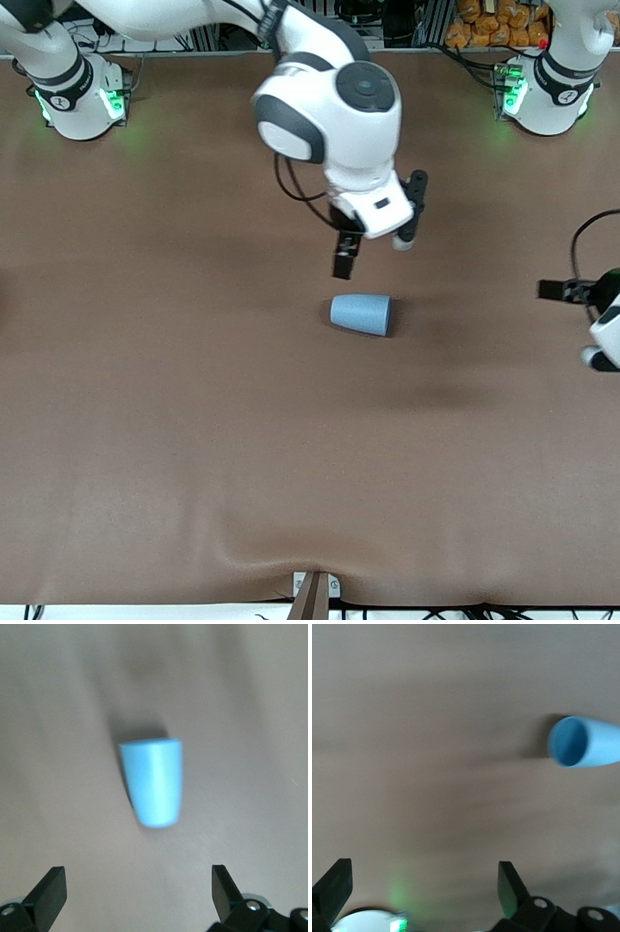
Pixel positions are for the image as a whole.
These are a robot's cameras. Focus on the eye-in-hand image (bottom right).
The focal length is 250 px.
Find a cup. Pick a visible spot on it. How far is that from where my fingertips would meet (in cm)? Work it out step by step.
Where the fingertips would meet: pixel (425, 874), depth ≈ 16.4 cm
Cup: pixel (590, 742), depth ≈ 34.2 cm
Forward = object depth - fingertip depth = 34.2 - 16.4 = 17.8 cm
Right of the fingertips ≈ 21.8 cm
Down from the fingertips ≈ -11.5 cm
Straight-line distance = √(forward² + right² + down²) = √(17.8² + 21.8² + (-11.5)²) = 30.4 cm
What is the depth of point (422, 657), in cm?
31.4
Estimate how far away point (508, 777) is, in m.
0.448
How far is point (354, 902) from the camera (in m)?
0.586
